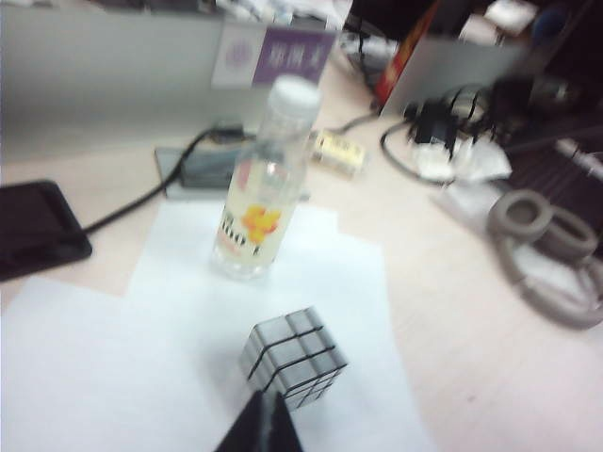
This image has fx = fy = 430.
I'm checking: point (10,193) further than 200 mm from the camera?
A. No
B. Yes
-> B
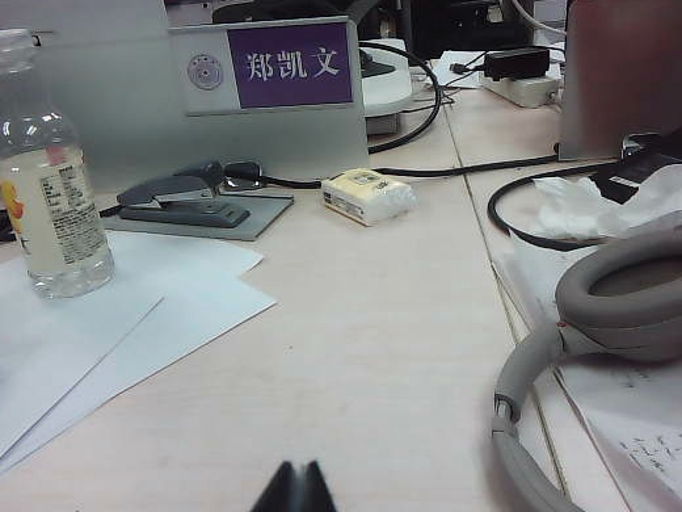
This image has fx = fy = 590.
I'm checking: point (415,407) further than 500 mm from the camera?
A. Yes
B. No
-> B
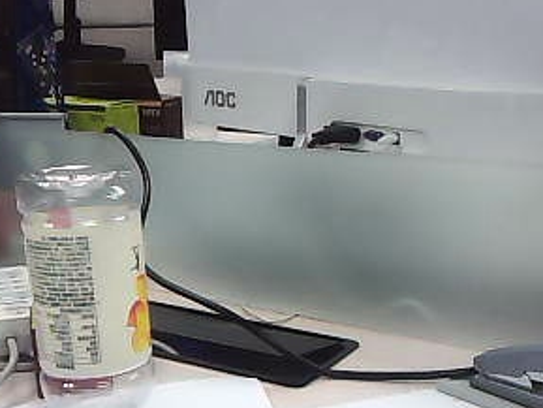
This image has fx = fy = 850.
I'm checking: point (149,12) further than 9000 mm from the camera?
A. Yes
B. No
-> B
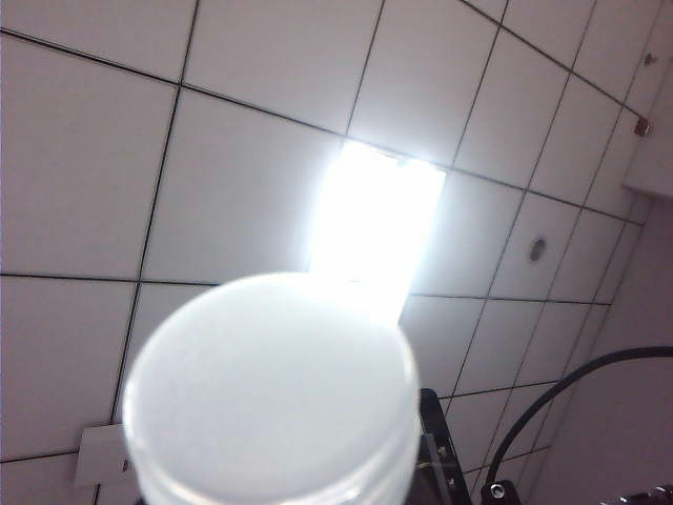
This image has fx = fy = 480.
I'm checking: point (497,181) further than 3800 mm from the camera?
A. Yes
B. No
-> B
